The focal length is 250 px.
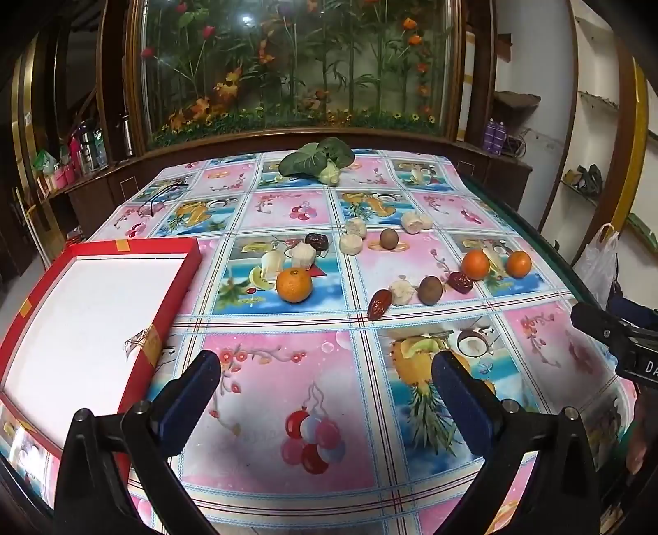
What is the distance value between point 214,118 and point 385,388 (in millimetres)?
1418

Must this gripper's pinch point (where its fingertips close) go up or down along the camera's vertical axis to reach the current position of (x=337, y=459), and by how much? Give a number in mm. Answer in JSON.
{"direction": "down", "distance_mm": 77}

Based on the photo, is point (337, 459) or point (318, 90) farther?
point (318, 90)

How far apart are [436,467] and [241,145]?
1.349 m

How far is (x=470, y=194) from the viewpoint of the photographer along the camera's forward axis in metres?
0.463

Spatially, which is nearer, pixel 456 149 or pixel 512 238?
pixel 512 238

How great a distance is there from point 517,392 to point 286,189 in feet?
1.459

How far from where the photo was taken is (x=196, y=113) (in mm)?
995

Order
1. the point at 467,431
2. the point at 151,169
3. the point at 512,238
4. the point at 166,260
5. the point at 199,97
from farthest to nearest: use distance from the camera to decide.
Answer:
the point at 151,169, the point at 199,97, the point at 512,238, the point at 166,260, the point at 467,431

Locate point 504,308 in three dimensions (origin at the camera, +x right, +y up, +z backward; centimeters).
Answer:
(19.0, -3.2, -22.1)

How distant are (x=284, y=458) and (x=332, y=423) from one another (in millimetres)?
40

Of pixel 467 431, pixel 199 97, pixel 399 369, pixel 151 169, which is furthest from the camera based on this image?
pixel 151 169

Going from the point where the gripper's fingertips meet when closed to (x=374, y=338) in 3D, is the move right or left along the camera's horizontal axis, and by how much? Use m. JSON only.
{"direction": "right", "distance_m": 0.039}

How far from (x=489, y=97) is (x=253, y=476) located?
178.2cm

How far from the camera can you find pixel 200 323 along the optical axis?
0.208 m

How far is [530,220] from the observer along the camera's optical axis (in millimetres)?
1249

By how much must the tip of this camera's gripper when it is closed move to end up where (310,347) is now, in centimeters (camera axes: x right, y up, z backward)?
(-1.2, -1.9, -6.3)

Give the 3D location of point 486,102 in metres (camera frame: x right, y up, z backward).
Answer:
(0.957, 1.050, -1.012)

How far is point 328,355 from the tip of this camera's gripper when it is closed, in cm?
6.3

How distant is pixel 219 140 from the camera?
41.45 inches

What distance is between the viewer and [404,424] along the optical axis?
0.474 feet

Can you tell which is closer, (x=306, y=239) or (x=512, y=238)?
(x=306, y=239)

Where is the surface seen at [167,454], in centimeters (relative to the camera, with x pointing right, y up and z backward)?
(-4.8, -5.4, -5.2)

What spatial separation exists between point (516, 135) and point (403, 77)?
76.9cm

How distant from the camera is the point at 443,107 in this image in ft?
3.623

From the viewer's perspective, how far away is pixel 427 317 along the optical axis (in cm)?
21.6

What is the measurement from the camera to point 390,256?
28.4 cm
